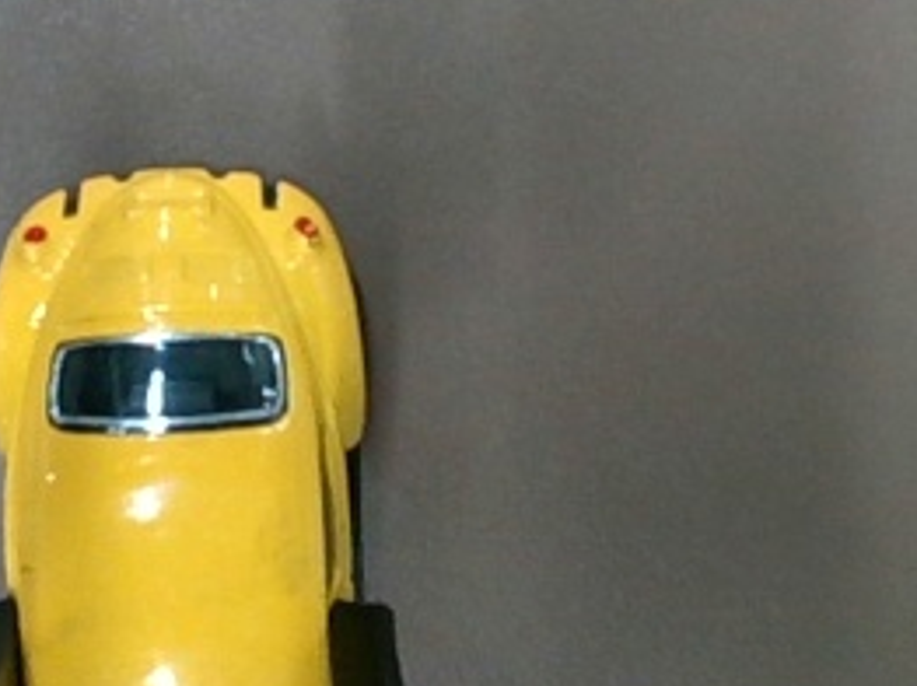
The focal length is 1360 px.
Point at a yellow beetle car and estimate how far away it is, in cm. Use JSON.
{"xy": [176, 383], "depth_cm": 14.9}
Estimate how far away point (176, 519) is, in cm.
14.6
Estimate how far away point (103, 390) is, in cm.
14.9
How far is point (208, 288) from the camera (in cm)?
15.3
